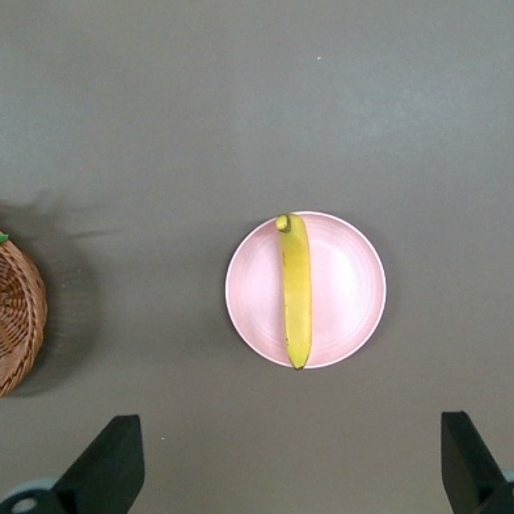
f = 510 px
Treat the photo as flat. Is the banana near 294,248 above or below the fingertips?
The banana near 294,248 appears above the fingertips in the photo.

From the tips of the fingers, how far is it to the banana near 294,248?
The Euclidean distance from the gripper fingertips to the banana near 294,248 is 419 millimetres.

